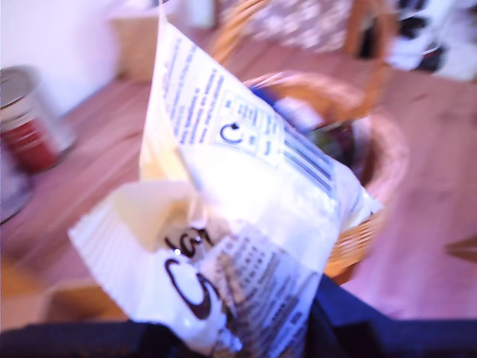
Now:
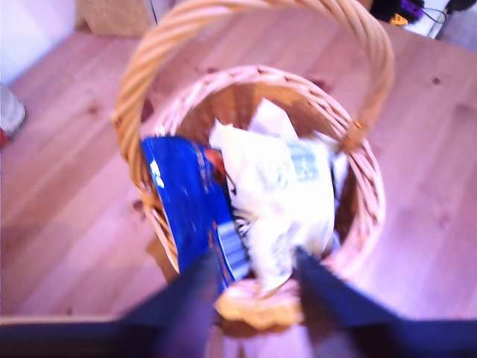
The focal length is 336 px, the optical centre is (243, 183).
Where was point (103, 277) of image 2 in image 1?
hidden
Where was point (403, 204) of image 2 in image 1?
[410, 185]
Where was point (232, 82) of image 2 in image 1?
[263, 85]
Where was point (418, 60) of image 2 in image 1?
[401, 86]
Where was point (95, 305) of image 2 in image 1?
hidden
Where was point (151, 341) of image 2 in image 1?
on the gripper
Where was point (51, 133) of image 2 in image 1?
[96, 153]
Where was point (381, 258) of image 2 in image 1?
[399, 226]
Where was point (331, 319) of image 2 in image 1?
on the gripper
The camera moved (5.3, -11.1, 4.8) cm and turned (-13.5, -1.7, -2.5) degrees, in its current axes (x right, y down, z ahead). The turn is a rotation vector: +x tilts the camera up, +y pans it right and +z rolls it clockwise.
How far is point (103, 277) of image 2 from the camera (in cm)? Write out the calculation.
In image 1: hidden, so can't triangulate
Depth ≈ 36.4 cm
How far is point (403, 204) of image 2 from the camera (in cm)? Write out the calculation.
In image 1: (410, 185)
Lens distortion: small
Corrected for the turn = (410, 185) rotated by (13.5, 1.7, 2.5) degrees = (428, 112)
Disparity in y = 112 − 204 = -92 px
Pixels from centre = 112 − 183 = -71 px
Depth = (focal length × move down − pixels from centre × move ahead) / disparity = (336 × (-11.1) − (-71) × 4.8) / (-92) = (-3729.6 − (-340.8)) / (-92) = -3388.8 / (-92) = 36.8 cm
